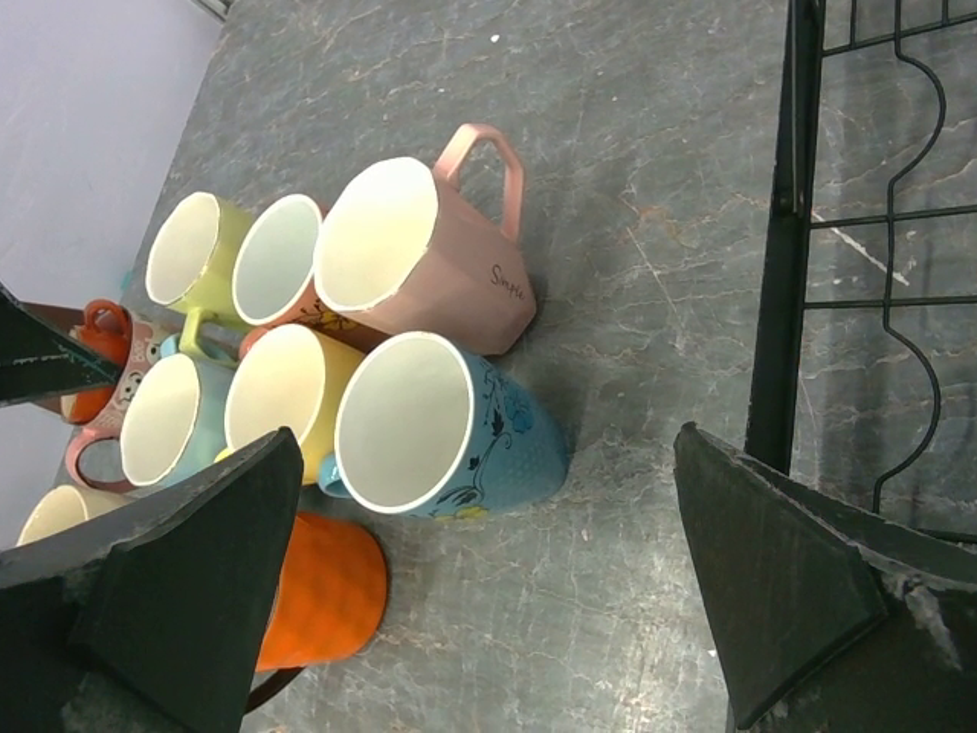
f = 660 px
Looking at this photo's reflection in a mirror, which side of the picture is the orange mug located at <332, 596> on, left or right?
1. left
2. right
2. right
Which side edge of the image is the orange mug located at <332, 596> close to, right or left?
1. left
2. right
1. left
